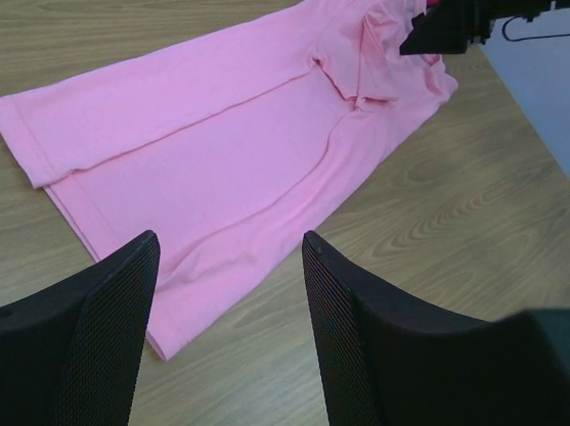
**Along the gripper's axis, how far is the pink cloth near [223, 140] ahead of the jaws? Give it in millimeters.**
244

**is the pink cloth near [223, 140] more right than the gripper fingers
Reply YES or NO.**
NO

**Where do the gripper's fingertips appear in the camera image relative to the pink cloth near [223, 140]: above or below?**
below

